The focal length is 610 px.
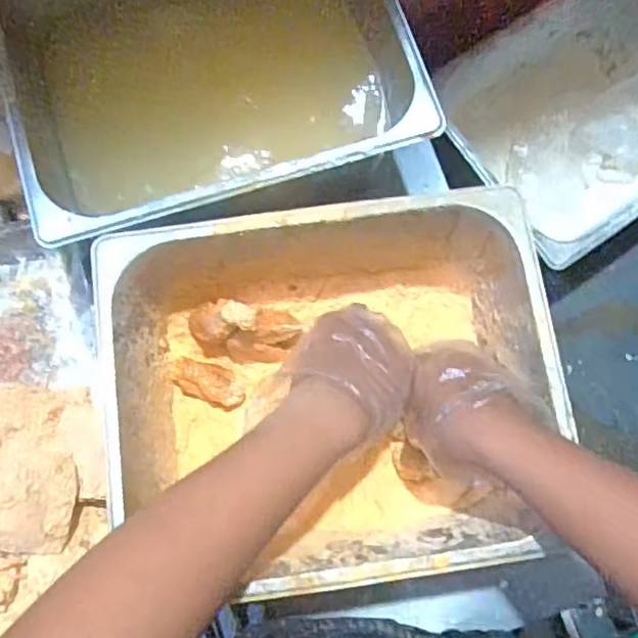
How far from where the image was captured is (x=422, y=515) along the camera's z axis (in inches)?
19.82

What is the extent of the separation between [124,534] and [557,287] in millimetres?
709

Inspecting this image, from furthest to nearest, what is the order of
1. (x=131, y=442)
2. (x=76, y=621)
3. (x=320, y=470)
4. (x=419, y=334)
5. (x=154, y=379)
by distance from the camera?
(x=419, y=334), (x=154, y=379), (x=131, y=442), (x=320, y=470), (x=76, y=621)

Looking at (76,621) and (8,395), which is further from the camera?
(8,395)

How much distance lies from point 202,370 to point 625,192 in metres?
0.609

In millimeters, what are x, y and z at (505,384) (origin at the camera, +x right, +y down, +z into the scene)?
(135, 48, 438)

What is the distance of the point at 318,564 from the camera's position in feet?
1.363

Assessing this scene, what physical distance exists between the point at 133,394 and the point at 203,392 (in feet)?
0.306

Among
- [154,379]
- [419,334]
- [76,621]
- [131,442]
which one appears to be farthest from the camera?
[419,334]

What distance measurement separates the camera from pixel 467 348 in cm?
49.0

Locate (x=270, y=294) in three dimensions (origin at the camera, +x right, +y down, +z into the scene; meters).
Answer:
(-0.045, -0.022, 0.566)

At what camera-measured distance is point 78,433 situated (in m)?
0.537

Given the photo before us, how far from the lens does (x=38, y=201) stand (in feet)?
1.489

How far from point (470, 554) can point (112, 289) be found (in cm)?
31.1

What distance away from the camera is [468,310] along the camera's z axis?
57.1 centimetres

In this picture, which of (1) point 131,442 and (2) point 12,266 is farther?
(2) point 12,266

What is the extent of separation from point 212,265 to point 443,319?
22.1 centimetres

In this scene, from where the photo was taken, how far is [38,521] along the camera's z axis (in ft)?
1.573

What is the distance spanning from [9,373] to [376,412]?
14.54 inches

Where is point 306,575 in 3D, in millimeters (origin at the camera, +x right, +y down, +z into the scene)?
(-9, 171, 404)

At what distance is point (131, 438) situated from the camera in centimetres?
44.4

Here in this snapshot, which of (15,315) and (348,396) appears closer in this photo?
(348,396)

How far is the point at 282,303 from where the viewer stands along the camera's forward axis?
564 mm
